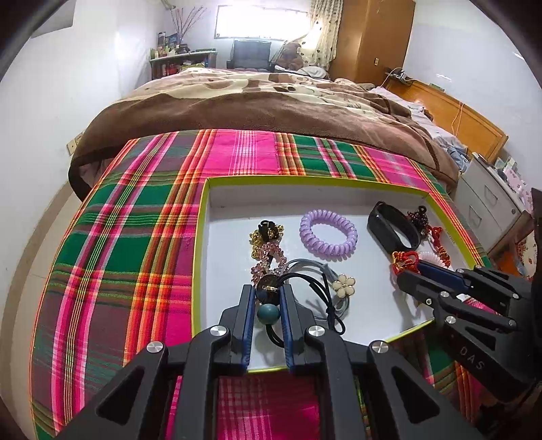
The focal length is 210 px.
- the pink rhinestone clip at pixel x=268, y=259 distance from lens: 0.154 meters
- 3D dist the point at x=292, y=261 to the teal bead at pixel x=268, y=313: 0.058 meters
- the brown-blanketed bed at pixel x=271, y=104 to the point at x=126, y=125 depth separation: 0.148 meters
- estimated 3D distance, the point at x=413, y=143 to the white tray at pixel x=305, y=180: 0.856 meters
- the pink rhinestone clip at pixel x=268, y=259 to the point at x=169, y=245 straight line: 0.083 meters
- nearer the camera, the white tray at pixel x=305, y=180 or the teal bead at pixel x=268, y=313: the teal bead
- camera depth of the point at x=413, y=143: 0.684 meters
